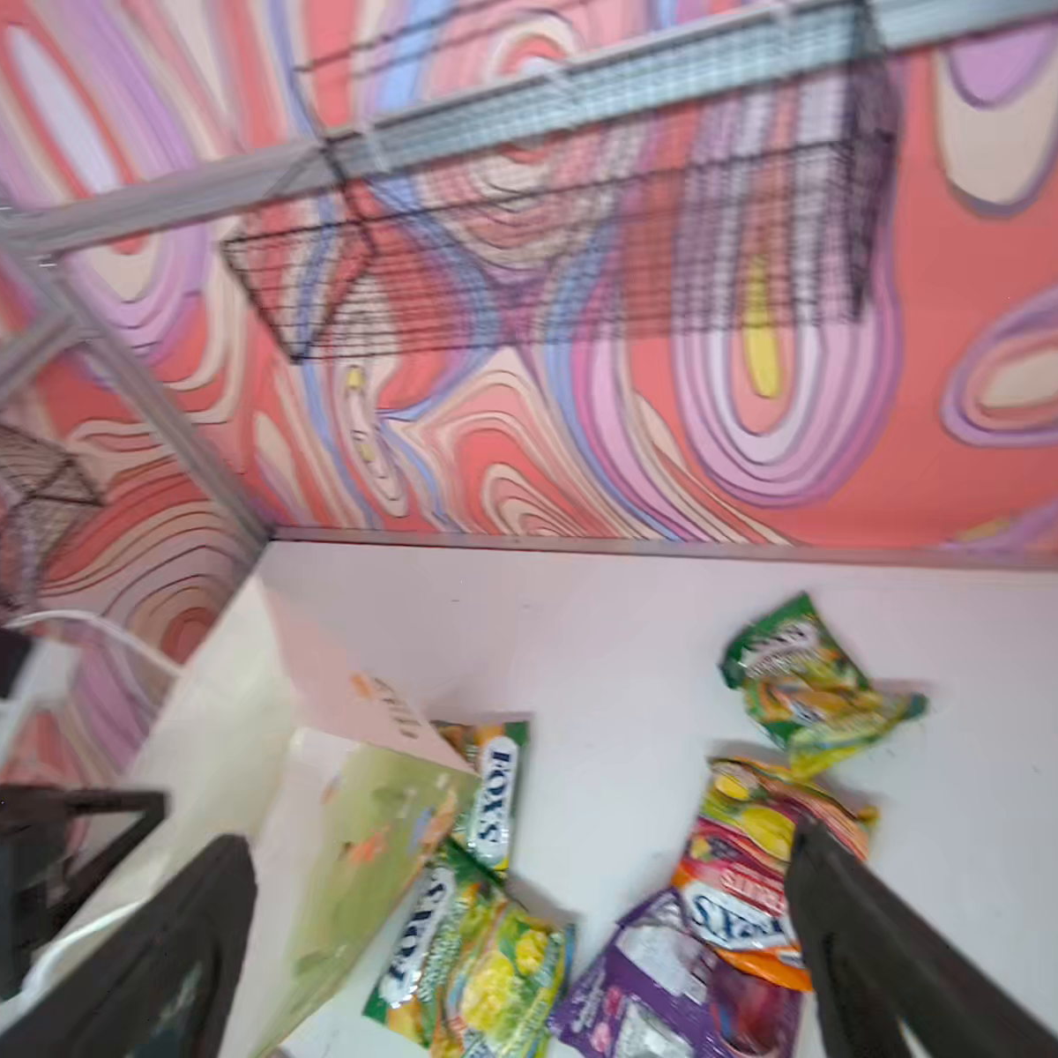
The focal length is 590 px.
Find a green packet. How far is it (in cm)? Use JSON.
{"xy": [476, 972], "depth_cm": 45.4}
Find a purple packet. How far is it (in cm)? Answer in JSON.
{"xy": [659, 1001], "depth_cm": 40.4}
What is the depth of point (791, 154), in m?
0.417
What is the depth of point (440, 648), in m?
0.701
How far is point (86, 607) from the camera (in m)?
0.736
